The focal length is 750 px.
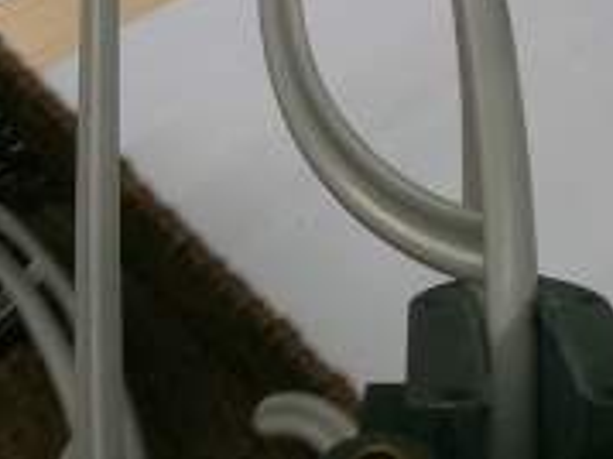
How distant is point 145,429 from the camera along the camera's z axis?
322mm

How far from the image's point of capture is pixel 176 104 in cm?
42.6

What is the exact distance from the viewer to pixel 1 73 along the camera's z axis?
0.944ft

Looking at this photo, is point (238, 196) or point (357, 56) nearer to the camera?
point (238, 196)

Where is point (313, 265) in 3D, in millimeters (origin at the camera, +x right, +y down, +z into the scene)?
(5, 18, 362)

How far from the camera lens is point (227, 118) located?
417 millimetres

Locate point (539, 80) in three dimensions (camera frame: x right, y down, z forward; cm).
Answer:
(13.4, -8.6, 41.8)

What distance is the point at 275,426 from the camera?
19.9cm

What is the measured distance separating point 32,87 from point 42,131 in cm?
4.1

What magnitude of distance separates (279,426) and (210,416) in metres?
0.130

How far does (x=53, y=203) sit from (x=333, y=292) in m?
0.145

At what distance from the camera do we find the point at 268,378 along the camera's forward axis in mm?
267

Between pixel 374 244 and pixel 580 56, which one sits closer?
pixel 374 244

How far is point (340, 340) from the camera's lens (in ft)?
1.111

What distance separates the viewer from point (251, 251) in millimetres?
370

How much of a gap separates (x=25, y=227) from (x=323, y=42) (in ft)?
0.636

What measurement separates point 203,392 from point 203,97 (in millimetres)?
173

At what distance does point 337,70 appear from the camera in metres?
0.432

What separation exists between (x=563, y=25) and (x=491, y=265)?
403 millimetres

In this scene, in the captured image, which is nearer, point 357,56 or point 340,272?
point 340,272

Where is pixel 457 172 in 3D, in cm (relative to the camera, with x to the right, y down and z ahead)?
(8.0, -3.0, 38.6)
